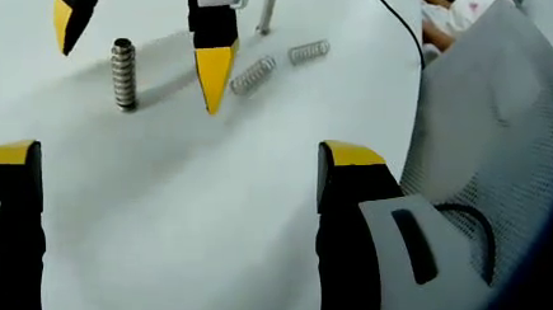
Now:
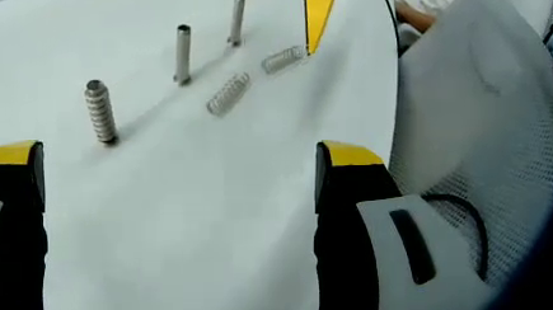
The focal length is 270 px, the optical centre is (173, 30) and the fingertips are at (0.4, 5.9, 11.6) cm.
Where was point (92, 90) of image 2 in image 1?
[119, 47]
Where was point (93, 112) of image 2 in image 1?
[117, 71]
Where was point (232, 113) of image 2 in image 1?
[255, 96]
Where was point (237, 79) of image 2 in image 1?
[262, 63]
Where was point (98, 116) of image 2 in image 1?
[121, 76]
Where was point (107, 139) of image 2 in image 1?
[126, 103]
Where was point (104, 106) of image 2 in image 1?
[129, 66]
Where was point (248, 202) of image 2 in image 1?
[259, 187]
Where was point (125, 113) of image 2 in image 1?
[148, 81]
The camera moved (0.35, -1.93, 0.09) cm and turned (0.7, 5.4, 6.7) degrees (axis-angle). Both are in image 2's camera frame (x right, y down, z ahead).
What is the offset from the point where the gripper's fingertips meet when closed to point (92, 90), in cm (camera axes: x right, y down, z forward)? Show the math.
Same point in image 1: (119, 47)
Lens distortion: too large to triangulate
Depth ≈ 15.7 cm
Right of the camera ≈ -5.0 cm
Down from the camera ≈ 3.7 cm
Offset = (right, down, depth) - fingertips = (-5.0, 3.7, 15.7) - (0.4, 5.9, 11.6) = (-5.4, -2.2, 4.1) cm
Between the fingers? no
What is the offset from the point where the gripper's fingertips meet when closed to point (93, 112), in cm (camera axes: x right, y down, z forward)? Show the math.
Same point in image 1: (117, 71)
Lens distortion: too large to triangulate
Depth ≈ 16.6 cm
Right of the camera ≈ -5.3 cm
Down from the camera ≈ 5.4 cm
Offset = (right, down, depth) - fingertips = (-5.3, 5.4, 16.6) - (0.4, 5.9, 11.6) = (-5.7, -0.5, 5.0) cm
Between the fingers? no
